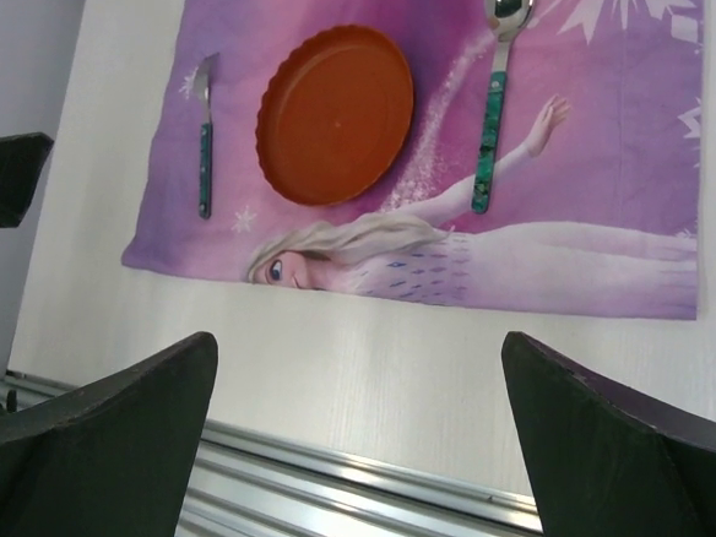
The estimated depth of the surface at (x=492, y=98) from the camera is 381 mm.
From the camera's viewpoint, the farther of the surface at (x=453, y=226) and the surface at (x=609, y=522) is the surface at (x=453, y=226).
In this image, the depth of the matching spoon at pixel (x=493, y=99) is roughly 381 mm.
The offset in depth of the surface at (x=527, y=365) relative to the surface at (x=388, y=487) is -247 mm.
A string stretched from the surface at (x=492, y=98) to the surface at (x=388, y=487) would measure 319 mm.
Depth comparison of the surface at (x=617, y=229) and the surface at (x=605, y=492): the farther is the surface at (x=617, y=229).
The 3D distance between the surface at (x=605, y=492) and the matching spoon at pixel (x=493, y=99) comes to 349 mm.
